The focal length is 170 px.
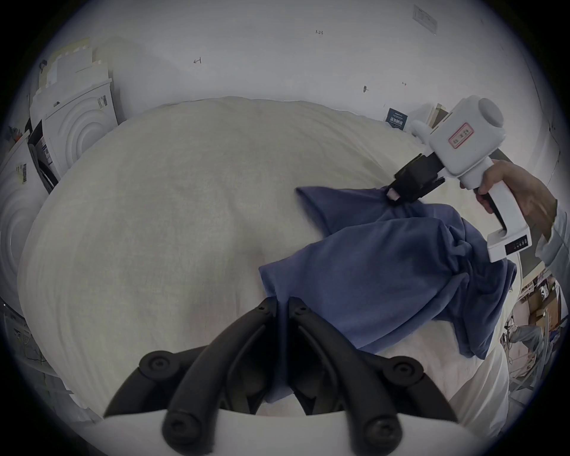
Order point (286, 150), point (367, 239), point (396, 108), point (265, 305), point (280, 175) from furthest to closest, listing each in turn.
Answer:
point (396, 108) > point (286, 150) > point (280, 175) > point (367, 239) > point (265, 305)

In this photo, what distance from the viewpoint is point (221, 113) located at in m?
0.463

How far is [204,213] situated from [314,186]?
15.3 centimetres

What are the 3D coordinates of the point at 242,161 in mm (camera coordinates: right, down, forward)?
(-74, -117, 271)

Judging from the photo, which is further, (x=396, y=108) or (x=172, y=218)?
(x=396, y=108)

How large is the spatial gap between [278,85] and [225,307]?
1037 mm

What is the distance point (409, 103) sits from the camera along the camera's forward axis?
73.7 centimetres

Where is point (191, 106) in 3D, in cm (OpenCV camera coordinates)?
(-43.3, -56.4, 55.9)

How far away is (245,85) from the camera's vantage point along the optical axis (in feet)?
2.271

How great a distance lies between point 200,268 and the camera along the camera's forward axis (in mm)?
152

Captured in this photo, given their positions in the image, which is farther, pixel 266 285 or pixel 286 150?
pixel 286 150

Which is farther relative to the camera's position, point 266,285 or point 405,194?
point 405,194

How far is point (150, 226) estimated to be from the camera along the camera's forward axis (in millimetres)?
171

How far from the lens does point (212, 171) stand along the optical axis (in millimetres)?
245

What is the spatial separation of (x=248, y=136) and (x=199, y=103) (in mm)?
571

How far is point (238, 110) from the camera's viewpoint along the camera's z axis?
49.3 centimetres

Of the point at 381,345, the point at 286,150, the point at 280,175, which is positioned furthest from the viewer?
the point at 286,150

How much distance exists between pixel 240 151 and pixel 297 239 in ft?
0.702

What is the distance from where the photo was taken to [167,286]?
134mm

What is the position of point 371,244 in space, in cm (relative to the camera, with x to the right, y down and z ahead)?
(9.6, 1.7, 17.1)

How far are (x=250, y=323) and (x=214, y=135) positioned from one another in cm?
39.7

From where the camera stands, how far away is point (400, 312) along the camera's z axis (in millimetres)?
140

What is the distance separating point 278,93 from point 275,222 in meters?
0.928
